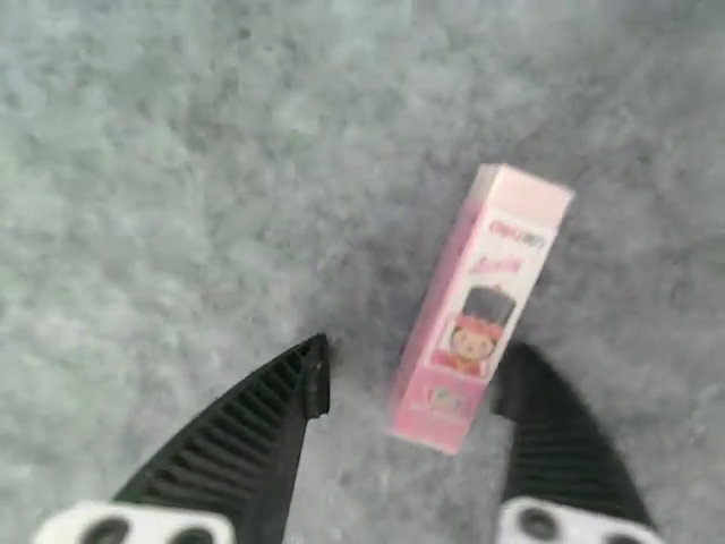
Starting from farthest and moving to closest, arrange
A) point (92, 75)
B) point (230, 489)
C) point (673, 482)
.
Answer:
point (673, 482)
point (92, 75)
point (230, 489)

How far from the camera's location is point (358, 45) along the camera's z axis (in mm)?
106

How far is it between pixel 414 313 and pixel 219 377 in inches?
1.92

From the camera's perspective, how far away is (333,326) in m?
0.120

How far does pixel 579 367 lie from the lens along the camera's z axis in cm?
12.6

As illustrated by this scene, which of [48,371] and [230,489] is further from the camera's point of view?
[48,371]

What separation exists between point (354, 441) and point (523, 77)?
9.3 centimetres

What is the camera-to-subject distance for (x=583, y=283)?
0.396ft

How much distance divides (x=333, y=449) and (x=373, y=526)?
0.024 m

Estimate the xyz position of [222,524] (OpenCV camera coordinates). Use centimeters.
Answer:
(-2.1, 3.5, 7.2)

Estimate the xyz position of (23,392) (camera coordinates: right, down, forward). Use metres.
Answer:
(-0.082, 0.028, 0.120)

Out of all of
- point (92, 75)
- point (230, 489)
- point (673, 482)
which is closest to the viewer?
point (230, 489)

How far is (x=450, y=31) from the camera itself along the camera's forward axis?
0.348 ft

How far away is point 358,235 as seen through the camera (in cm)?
11.5

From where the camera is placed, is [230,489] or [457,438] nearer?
[230,489]

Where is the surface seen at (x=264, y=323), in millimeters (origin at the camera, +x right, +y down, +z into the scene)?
(-26, 12, 119)

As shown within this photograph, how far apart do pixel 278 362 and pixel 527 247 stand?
5.9 centimetres

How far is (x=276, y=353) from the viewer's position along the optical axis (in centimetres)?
12.1

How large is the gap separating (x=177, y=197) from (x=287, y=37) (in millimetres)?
41

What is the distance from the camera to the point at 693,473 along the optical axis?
134 mm

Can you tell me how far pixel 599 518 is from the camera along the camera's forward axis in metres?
0.074

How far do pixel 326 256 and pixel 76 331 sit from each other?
0.195 ft
